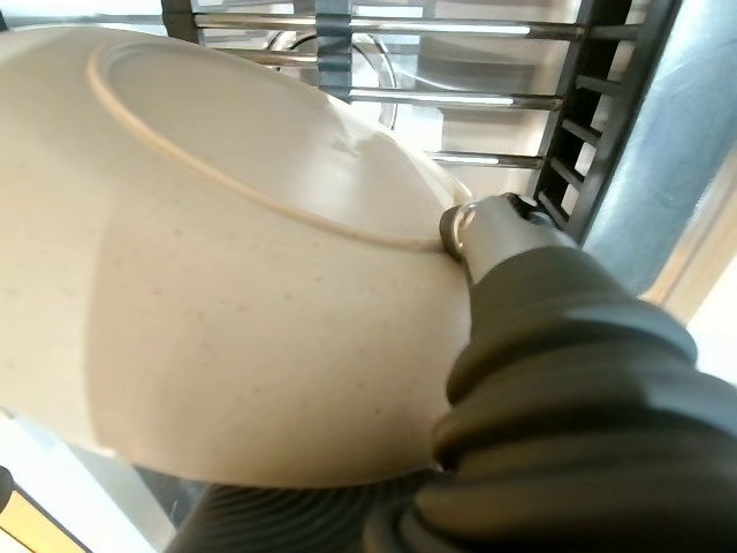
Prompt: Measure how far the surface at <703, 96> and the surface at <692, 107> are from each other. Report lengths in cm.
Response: 0.4 cm

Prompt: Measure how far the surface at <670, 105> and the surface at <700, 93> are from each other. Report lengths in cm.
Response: 1.0 cm

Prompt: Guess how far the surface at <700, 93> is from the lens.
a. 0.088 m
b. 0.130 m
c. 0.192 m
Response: b. 0.130 m

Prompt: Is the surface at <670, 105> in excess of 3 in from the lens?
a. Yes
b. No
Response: a. Yes

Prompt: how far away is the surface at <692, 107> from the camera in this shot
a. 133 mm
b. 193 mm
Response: a. 133 mm

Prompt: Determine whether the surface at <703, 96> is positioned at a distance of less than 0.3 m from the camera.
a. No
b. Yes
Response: b. Yes

